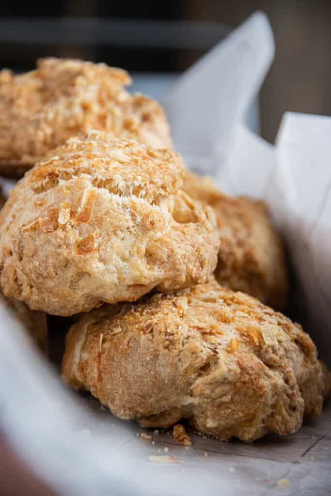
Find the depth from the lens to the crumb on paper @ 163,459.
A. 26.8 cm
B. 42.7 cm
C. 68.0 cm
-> A
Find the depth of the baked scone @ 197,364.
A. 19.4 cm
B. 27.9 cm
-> B
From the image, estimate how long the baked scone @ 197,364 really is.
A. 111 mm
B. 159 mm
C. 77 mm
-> C
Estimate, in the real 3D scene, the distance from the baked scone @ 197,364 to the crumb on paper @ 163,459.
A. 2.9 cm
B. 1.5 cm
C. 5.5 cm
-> A
